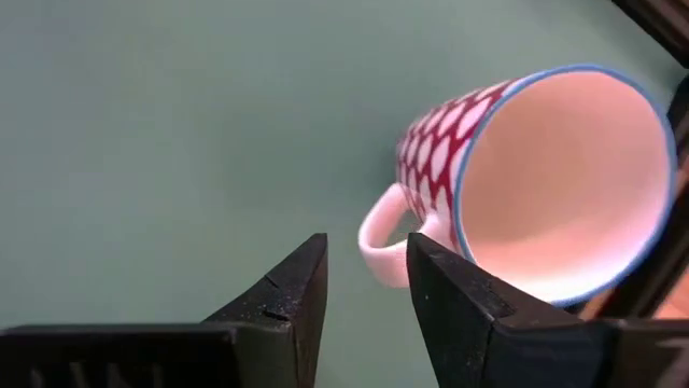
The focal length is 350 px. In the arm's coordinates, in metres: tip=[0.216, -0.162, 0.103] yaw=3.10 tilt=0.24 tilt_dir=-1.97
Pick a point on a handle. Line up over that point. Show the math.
Handle: pixel (385, 258)
Going straight down, the gripper lands at: (344, 199)
Offset right in the picture ~ 0.008 m
Offset up in the picture ~ -0.011 m
Picture right, in the arm's axes = (cos(yaw), sin(yaw)) = (cos(3.10), sin(3.10)) = (-0.999, 0.042)
Picture up, in the arm's axes = (-sin(yaw), cos(yaw)) = (-0.042, -0.999)
Move = offset right * picture right + offset up * picture up = 0.008 * (-0.999, 0.042) + (-0.011) * (-0.042, -0.999) = (-0.008, 0.011) m
Target = tip + move = (0.216, -0.162) + (-0.008, 0.011) = (0.208, -0.151) m
Distance to move = sqrt((-0.008)**2 + 0.011**2) = 0.014 m
Lined up before the move (within 0.02 m)? 0.014 < 0.02, so yes
